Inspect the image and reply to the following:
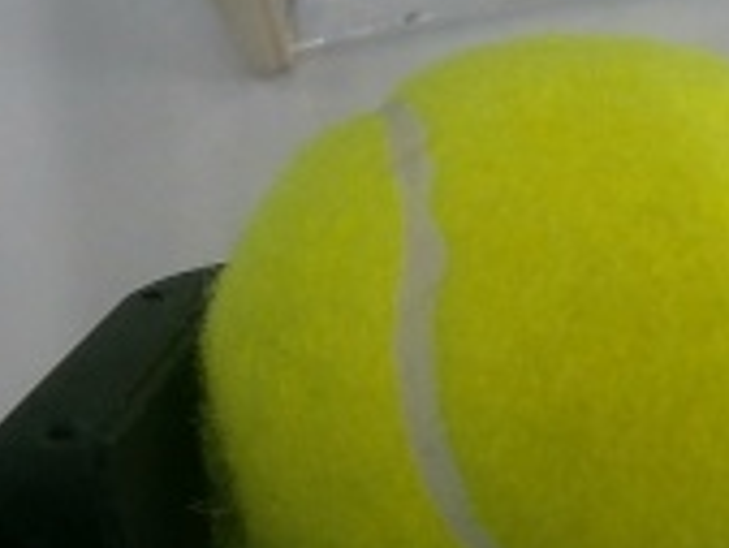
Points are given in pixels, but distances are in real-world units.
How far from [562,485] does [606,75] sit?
35mm

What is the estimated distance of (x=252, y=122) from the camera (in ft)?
0.647

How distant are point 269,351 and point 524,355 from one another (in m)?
0.021

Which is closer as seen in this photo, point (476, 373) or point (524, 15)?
point (476, 373)

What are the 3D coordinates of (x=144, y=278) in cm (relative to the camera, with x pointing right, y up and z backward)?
(-4.4, -0.1, -19.8)

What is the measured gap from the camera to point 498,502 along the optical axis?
6.4 centimetres

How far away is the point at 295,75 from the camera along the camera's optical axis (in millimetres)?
197

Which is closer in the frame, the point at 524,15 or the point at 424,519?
the point at 424,519

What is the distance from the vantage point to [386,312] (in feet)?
0.230

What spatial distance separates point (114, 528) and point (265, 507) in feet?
0.037

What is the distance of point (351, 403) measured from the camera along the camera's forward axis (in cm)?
7.0

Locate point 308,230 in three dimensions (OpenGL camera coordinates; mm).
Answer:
(-4, 3, -78)

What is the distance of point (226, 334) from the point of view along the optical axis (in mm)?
82

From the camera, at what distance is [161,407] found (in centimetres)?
8.2

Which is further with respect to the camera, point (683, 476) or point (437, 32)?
point (437, 32)

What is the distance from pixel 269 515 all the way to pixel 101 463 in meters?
0.013

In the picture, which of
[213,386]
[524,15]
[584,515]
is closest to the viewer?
[584,515]

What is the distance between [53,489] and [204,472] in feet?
0.062

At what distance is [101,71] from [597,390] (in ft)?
0.536

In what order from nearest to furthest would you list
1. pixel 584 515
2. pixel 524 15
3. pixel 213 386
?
pixel 584 515 < pixel 213 386 < pixel 524 15

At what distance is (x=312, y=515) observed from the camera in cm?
7.2

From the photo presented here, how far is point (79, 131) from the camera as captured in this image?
0.669 ft

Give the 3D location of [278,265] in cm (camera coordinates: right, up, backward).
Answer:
(-0.7, 0.1, -7.9)
